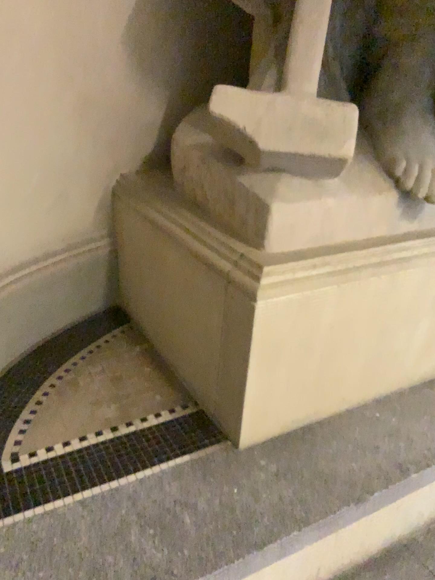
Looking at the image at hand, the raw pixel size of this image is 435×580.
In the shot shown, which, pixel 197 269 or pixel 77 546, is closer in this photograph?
pixel 77 546

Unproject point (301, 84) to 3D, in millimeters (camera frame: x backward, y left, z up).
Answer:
(-1155, -197, 485)

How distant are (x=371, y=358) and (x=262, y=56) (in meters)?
1.00

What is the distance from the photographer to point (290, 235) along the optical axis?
1198mm

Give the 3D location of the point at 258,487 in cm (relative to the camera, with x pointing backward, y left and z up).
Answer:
(-118, -10, -48)

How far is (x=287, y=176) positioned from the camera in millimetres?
1199

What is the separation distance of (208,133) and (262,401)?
80 cm

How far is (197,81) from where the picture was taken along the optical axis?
6.38ft

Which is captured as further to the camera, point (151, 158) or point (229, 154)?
point (151, 158)

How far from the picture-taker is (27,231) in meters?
1.57

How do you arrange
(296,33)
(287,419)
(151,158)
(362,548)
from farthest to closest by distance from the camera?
(151,158)
(362,548)
(287,419)
(296,33)

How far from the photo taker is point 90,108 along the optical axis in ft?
5.40

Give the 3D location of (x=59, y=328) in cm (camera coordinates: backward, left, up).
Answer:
(-176, 58, -15)

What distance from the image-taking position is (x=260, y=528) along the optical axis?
107 cm

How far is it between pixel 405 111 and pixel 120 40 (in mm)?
969

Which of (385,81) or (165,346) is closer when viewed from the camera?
(385,81)

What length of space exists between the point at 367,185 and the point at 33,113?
3.29ft

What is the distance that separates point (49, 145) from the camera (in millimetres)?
1556

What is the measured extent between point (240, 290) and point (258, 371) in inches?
8.4

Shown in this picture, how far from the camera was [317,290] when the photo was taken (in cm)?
119

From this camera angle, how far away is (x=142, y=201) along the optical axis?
163cm

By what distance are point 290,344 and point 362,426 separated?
387mm

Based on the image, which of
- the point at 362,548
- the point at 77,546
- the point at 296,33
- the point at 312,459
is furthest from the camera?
the point at 362,548
